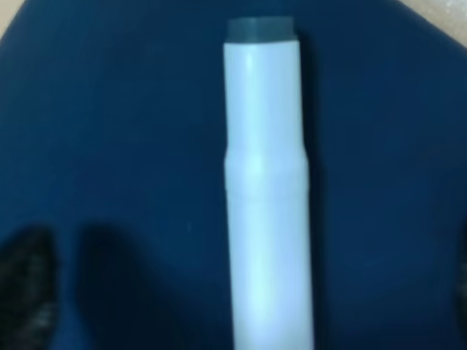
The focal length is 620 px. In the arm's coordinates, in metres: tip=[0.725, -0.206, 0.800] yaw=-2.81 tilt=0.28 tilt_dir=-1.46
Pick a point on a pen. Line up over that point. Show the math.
Pen: at (263, 188)
Where the gripper would land: (240, 234)
Offset right in the image ≈ 0.005 m
Offset up in the image ≈ 0.010 m
Image right, in the arm's axes = (cos(yaw), sin(yaw)) = (cos(-2.81), sin(-2.81)) = (-0.946, -0.326)
Image up, in the arm's axes = (-sin(yaw), cos(yaw)) = (0.326, -0.946)
Move = offset right × image right + offset up × image up = 0.005 × (-0.946, -0.326) + 0.010 × (0.326, -0.946) = (-0.001, -0.011) m
Goal = tip + move = (0.725, -0.206) + (-0.001, -0.011) = (0.724, -0.217) m
Length of the move = √((-0.001)² + (-0.011)²) = 0.011 m
Lined up to begin with (within 0.02 m)? 0.011 < 0.02, so yes
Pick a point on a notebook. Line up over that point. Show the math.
Notebook: at (113, 117)
Where the gripper would land: (240, 234)
Offset right in the image ≈ -0.030 m
Offset up in the image ≈ 0.024 m
Image right, in the arm's axes = (cos(yaw), sin(yaw)) = (cos(-2.81), sin(-2.81)) = (-0.946, -0.326)
Image up, in the arm's axes = (-sin(yaw), cos(yaw)) = (0.326, -0.946)
Move = offset right × image right + offset up × image up = -0.030 × (-0.946, -0.326) + 0.024 × (0.326, -0.946) = (0.036, -0.013) m
Goal = tip + move = (0.725, -0.206) + (0.036, -0.013) = (0.761, -0.219) m
Length of the move = √(0.036² + (-0.013)²) = 0.038 m
Lined up to begin with (within 0.02 m)? 0.038 ≥ 0.02, so no
